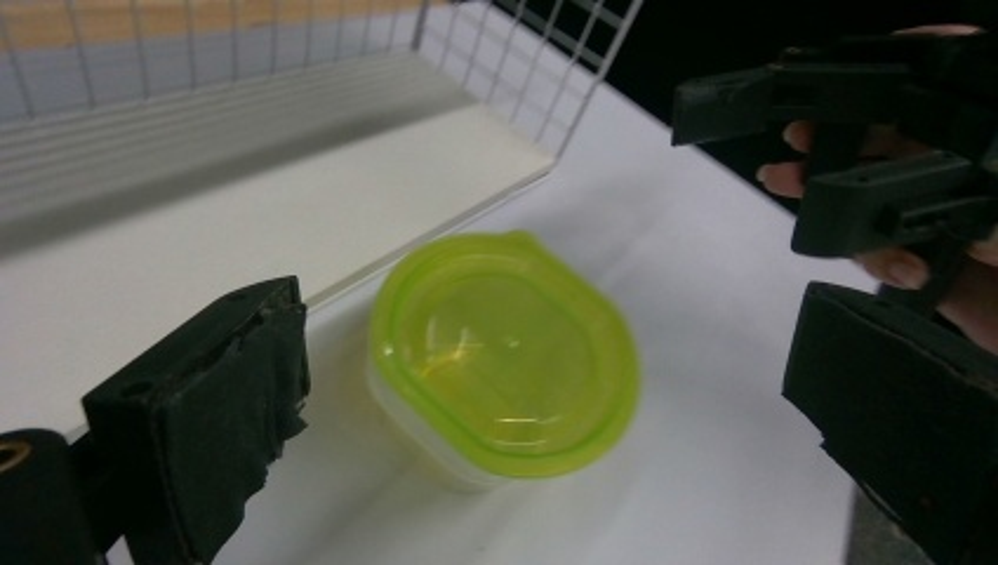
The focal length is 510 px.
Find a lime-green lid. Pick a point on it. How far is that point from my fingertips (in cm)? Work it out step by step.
Where the fingertips would meet: at (542, 316), depth ≈ 11.4 cm
Lime-green lid: at (504, 354), depth ≈ 19.4 cm
Ahead = object depth - fingertip depth = 19.4 - 11.4 = 8.0 cm
Right of the fingertips ≈ -0.7 cm
Down from the fingertips ≈ 2.0 cm
Total distance = sqrt(ahead^2 + right^2 + down^2) = sqrt(8.0^2 + (-0.7)^2 + 2.0^2) = 8.3 cm
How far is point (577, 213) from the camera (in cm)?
36.7
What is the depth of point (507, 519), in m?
0.210
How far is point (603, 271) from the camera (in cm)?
33.5
